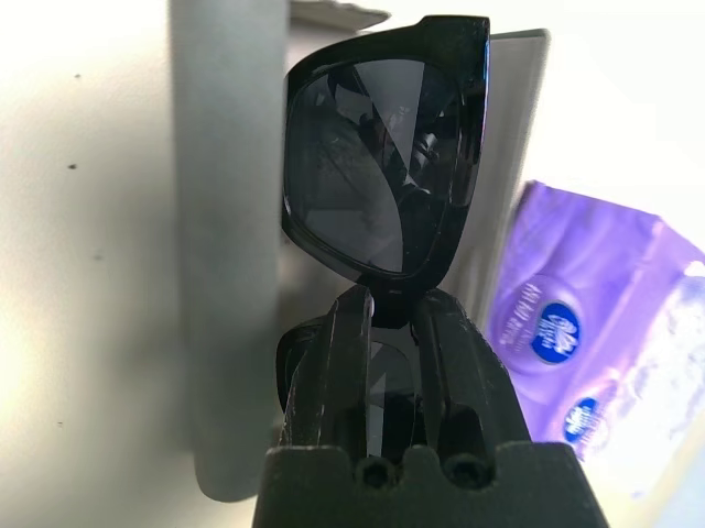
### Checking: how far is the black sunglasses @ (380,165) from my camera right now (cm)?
About 11.2 cm.

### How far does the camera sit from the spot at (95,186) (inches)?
4.5 in from the camera.

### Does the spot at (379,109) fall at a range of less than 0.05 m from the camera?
no

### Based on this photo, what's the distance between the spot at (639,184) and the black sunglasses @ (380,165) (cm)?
My estimate is 25.8 cm.

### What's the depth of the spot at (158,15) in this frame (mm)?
It's 109 mm away.

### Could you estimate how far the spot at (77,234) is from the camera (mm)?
117 mm.

